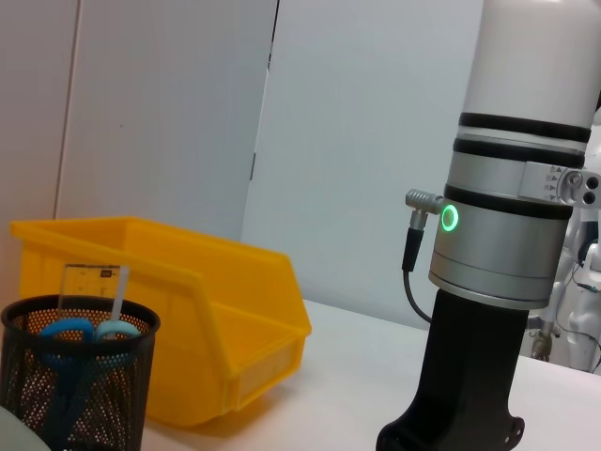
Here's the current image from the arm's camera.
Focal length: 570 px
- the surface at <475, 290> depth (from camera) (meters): 0.270
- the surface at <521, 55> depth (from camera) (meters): 0.251
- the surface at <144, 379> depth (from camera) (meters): 0.323
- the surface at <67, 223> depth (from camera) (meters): 0.504
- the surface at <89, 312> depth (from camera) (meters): 0.300
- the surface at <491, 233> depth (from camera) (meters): 0.264
